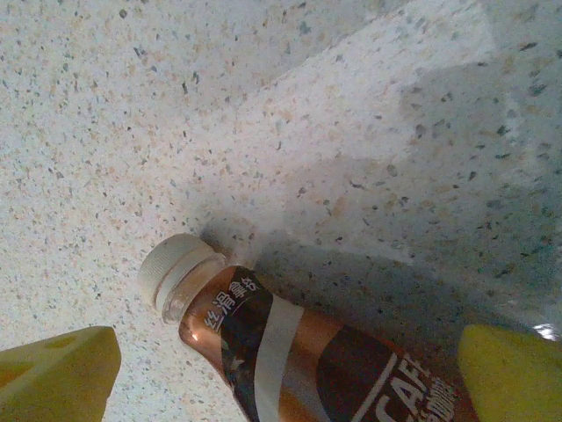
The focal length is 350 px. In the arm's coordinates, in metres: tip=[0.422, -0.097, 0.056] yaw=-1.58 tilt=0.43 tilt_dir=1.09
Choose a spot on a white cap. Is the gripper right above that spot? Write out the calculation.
White cap: at (176, 268)
Going straight down, the gripper lands at: (330, 275)
Gap right in the image ~ -0.050 m
Gap up in the image ~ 0.007 m
Image right, in the arm's axes = (cos(yaw), sin(yaw)) = (cos(-1.58), sin(-1.58)) = (-0.009, -1.000)
Image up, in the arm's axes = (-sin(yaw), cos(yaw)) = (1.000, -0.009)
Move = gap right * image right + gap up * image up = -0.050 * (-0.009, -1.000) + 0.007 * (1.000, -0.009) = (0.007, 0.050) m
New position = tip + move = (0.422, -0.097) + (0.007, 0.050) = (0.429, -0.047) m
Length of the move = sqrt(0.007**2 + 0.050**2) = 0.050 m
Lined up (within 0.02 m)? 0.050 >= 0.02, so no
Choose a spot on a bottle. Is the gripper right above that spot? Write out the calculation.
Bottle: at (290, 352)
Going straight down, the gripper lands at: (330, 275)
Gap right in the image ~ -0.002 m
Gap up in the image ~ -0.009 m
Image right, in the arm's axes = (cos(yaw), sin(yaw)) = (cos(-1.58), sin(-1.58)) = (-0.009, -1.000)
Image up, in the arm's axes = (-sin(yaw), cos(yaw)) = (1.000, -0.009)
Move = gap right * image right + gap up * image up = -0.002 * (-0.009, -1.000) + (-0.009) * (1.000, -0.009) = (-0.009, 0.002) m
New position = tip + move = (0.422, -0.097) + (-0.009, 0.002) = (0.413, -0.095) m
Length of the move = sqrt((-0.009)**2 + 0.002**2) = 0.009 m
Lined up (within 0.02 m)? 0.009 < 0.02, so yes
